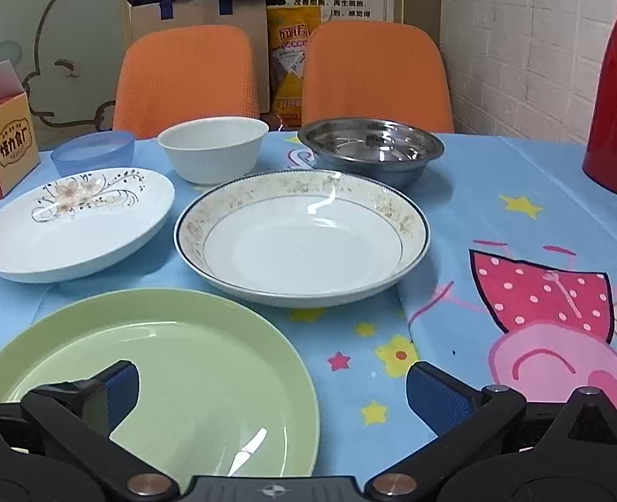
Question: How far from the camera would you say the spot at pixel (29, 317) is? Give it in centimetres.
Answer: It's roughly 23.9cm from the lens.

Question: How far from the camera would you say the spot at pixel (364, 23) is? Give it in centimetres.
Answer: It's roughly 92.5cm from the lens.

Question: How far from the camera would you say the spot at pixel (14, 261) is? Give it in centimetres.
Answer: It's roughly 28.8cm from the lens.

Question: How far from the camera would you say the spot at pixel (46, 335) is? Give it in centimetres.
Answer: It's roughly 21.1cm from the lens.

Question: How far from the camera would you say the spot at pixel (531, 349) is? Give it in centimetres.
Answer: It's roughly 22.3cm from the lens.

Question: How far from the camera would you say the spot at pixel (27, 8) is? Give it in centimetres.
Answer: It's roughly 115.6cm from the lens.

